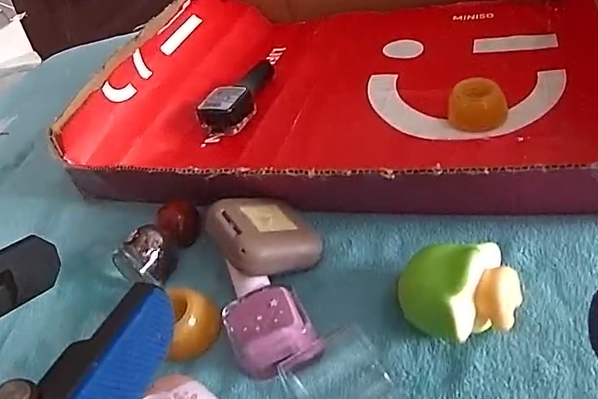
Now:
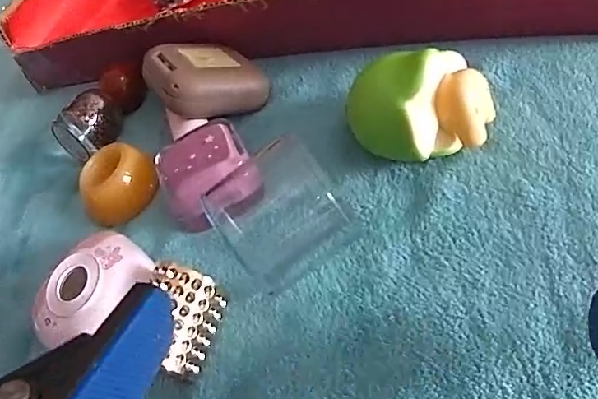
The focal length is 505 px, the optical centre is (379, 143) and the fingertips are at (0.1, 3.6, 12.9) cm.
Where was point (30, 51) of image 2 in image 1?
[84, 168]
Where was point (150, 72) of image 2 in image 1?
[214, 230]
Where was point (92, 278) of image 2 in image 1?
out of view
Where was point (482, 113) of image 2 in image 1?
[512, 304]
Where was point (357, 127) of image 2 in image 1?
[406, 306]
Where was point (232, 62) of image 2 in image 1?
[289, 224]
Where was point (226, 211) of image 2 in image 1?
[292, 371]
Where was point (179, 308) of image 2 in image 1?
out of view
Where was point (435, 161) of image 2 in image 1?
[470, 339]
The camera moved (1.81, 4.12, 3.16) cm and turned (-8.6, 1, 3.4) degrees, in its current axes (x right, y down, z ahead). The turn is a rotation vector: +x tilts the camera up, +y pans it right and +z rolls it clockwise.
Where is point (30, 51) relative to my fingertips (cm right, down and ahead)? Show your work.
Same point in image 1: (84, 168)
Lens distortion: too large to triangulate
Depth by eye ≈ 24.8 cm
Right of the camera ≈ -21.0 cm
Down from the camera ≈ -5.5 cm
From the fingertips = (right, down, depth) - fingertips = (-21.0, -5.5, 24.8) - (0.1, 3.6, 12.9) = (-21.1, -9.1, 11.9) cm
Between the fingers? no
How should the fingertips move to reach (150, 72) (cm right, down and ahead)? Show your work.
Same point in image 1: (214, 230)
Lens distortion: too large to triangulate
Depth by eye ≈ 20.0 cm
Right of the camera ≈ -9.9 cm
Down from the camera ≈ -3.0 cm
From the fingertips = (right, down, depth) - fingertips = (-9.9, -3.0, 20.0) - (0.1, 3.6, 12.9) = (-10.0, -6.6, 7.1) cm
Between the fingers? no
